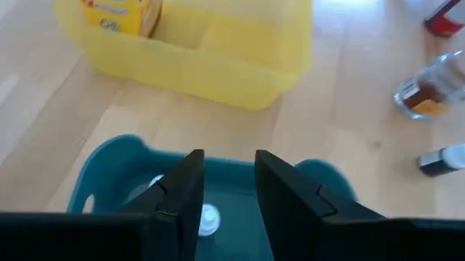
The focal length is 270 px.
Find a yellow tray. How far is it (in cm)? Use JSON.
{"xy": [248, 66], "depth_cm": 17.8}
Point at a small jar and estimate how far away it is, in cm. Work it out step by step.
Position in the image: (427, 94)
Endpoints: (423, 69), (449, 105)
Span in pixels = √((449 - 423)² + (105 - 69)²) = 44 px
Physical span ≈ 3.7 cm
Depth = focal length × physical span / span in pixels = 270 × 3.7 / 44 = 22.7 cm
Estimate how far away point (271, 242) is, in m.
0.087
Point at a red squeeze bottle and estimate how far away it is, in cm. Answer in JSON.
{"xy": [445, 23], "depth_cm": 29.8}
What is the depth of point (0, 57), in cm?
23.8
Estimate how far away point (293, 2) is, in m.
0.258
